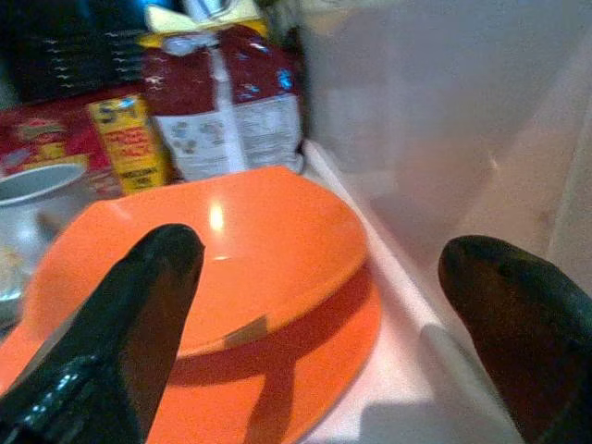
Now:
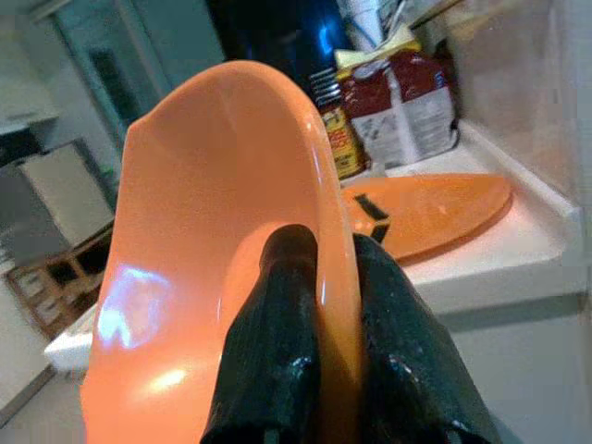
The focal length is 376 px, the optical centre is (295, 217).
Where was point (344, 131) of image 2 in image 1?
[145, 134]
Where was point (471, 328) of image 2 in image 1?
out of view
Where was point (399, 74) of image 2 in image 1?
[231, 62]
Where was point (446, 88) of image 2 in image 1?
[293, 96]
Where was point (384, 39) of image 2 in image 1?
[222, 8]
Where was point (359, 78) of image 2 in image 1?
[172, 54]
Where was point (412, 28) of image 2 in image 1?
[261, 4]
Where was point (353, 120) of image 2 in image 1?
[158, 119]
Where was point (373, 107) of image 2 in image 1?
[189, 105]
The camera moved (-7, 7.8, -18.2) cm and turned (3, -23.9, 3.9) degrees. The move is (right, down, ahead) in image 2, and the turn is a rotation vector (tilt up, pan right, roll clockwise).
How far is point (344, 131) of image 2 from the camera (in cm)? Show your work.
Same point in image 1: (145, 134)
Lens distortion: small
Corrected for the turn = (145, 134) rotated by (-3, 23.9, -3.9) degrees = (305, 164)
Shift in x = 305 − 344 = -39 px
Pixels from centre = 305 − 295 = 10 px
Depth = (focal length × move right − pixels from centre × move ahead) / shift = (376 × (-7) − 10 × (-18.2)) / (-39) = (-2632 − (-182)) / (-39) = -2450 / (-39) = 62.8 cm
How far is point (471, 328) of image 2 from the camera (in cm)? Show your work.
Same point in image 1: out of view, so can't triangulate
Estimated depth ≈ 32.1 cm
